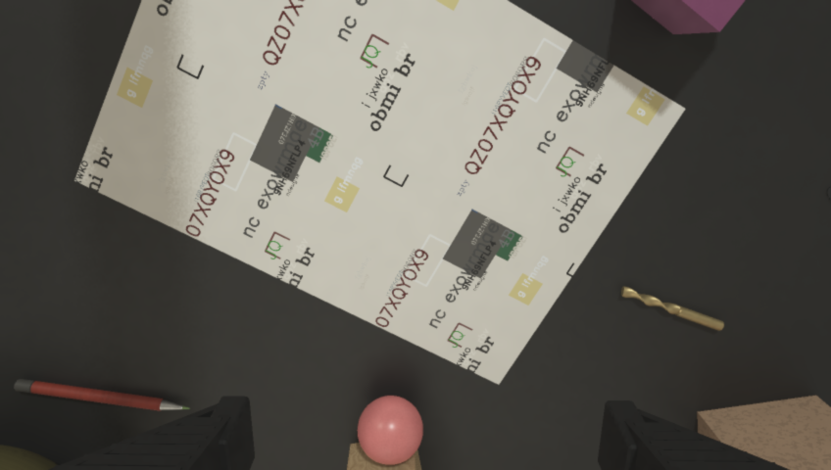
Measured at the fingertips, my distance to the pen at pixel <95, 396> is 0.34 m.
Lining the jaws up with the ball at pixel <390, 430> requires a translation of 0.02 m left and 0.15 m down.
With respect to the gripper tips, the lateral displacement of the drill bit at pixel <675, 309> is 0.16 m right.
Relative to where the gripper currently aims, the box at pixel <775, 431> lies 0.23 m right and 0.16 m down.
Seen from the wrist camera, point <250, 221> is offset from the fingertips by 0.11 m left.
To line up on the sheet of paper at pixel <380, 155>, the camera view shows the gripper should go up.
Straight-line range from the fingertips to point <408, 190>: 0.24 m.
